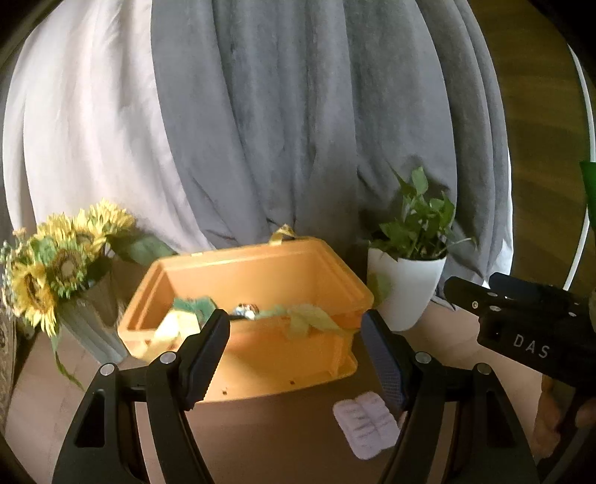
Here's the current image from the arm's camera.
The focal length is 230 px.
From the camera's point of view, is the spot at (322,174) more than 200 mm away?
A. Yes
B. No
A.
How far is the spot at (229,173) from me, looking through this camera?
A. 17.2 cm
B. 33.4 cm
B.
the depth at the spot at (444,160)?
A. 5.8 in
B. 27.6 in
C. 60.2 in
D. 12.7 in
D.
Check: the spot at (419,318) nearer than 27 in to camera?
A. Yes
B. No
A.
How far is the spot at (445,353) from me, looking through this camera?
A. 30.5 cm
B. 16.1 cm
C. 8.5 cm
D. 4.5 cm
A.
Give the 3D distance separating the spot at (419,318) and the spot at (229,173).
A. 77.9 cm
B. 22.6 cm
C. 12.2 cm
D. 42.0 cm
D.
